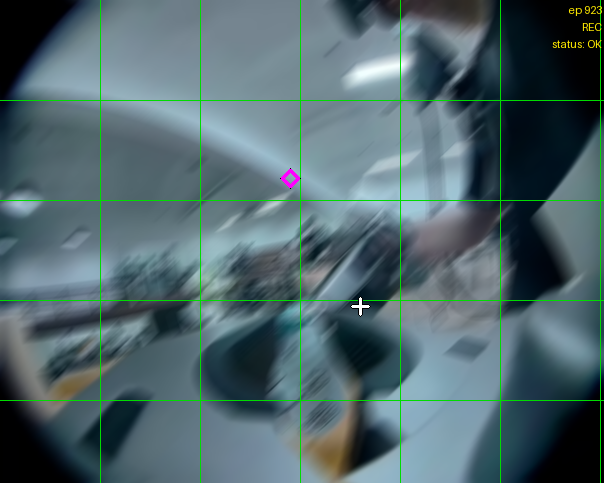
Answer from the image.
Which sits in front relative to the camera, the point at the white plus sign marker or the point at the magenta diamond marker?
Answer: The point at the white plus sign marker is the nearer one.
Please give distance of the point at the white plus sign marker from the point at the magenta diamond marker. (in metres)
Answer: It comes to 2.11m.
